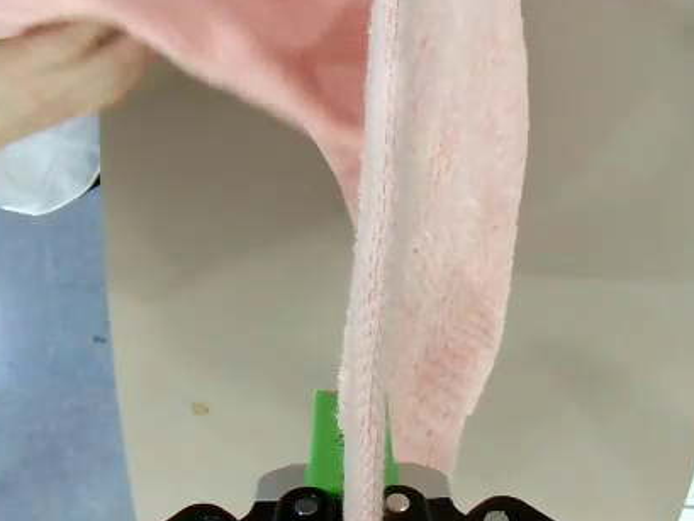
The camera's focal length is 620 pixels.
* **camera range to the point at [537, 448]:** 52.9cm
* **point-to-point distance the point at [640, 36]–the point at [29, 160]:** 52.5cm
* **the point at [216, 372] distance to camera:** 58.8cm
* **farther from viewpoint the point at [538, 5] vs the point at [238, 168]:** The point at [238, 168]
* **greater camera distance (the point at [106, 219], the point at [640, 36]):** The point at [106, 219]
